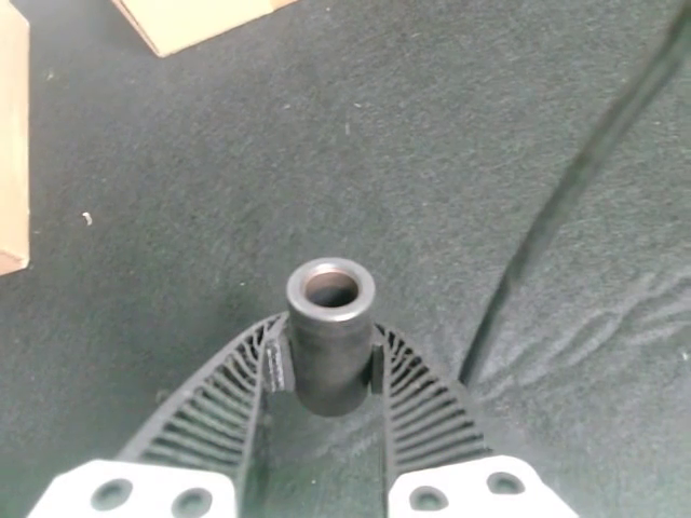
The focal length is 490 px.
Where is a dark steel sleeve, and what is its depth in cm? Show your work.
Pixel: (329, 290)
Edge pixels: (290, 337), (371, 337)
Span in pixels = 371 − 290 = 81 px
Real span ≈ 1.9 cm
Distance from the camera = focal length × real span ÷ span in pixels = 490 × 1.9 ÷ 81 = 11.5 cm
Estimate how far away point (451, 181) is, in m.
0.19
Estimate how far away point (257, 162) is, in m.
0.21
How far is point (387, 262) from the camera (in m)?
0.18
